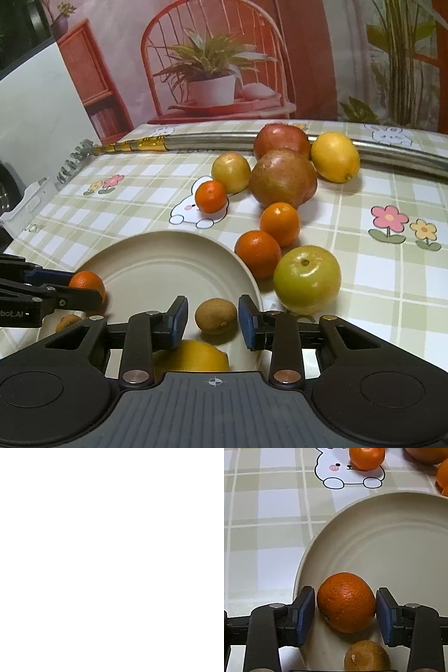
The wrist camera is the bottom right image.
[request] How wide does the hand have to open to take the orange tangerine @ column 346, row 602, in cm?
[reply] 3.0 cm
[request] Give an estimate of the distance between the cream plate @ column 397, row 536 and the orange tangerine @ column 346, row 602.
A) 5.2 cm
B) 8.9 cm
[reply] B
[request] Depth reading at the orange tangerine @ column 346, row 602?
A) 13.9 cm
B) 49.2 cm
C) 26.1 cm
[reply] A
